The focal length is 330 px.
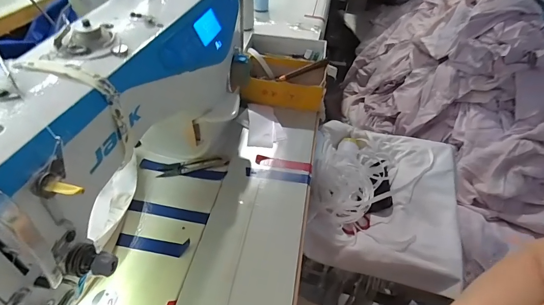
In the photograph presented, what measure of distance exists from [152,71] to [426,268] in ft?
1.912

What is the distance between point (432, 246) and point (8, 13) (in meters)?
1.157

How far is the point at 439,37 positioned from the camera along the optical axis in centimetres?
122.9

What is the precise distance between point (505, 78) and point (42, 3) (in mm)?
1447

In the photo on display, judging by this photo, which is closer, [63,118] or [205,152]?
[63,118]

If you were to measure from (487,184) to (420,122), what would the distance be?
1.018 feet

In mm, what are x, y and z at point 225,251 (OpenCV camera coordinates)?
(-56, 120, 402)

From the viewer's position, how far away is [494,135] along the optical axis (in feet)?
3.791

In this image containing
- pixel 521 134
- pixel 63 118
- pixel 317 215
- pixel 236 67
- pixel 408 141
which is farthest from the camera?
pixel 521 134

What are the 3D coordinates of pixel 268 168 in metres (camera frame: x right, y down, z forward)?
(-0.006, 0.023, 0.489)

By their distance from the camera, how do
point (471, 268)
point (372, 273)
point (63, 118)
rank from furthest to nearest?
1. point (471, 268)
2. point (372, 273)
3. point (63, 118)

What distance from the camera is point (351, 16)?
1.800 m

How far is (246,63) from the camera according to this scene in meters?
0.469

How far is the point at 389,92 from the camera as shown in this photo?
1421mm

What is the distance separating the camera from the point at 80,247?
24.4 centimetres

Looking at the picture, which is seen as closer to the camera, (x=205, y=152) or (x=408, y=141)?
(x=205, y=152)

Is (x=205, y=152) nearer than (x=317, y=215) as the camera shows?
Yes

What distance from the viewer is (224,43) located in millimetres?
406

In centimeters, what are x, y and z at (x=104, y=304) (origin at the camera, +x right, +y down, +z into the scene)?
(-17.3, 15.7, 34.4)

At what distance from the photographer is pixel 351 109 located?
148.4 centimetres

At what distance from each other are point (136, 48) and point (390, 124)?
49.93 inches

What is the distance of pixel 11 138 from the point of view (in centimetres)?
20.0

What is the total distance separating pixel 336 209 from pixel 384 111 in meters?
0.826
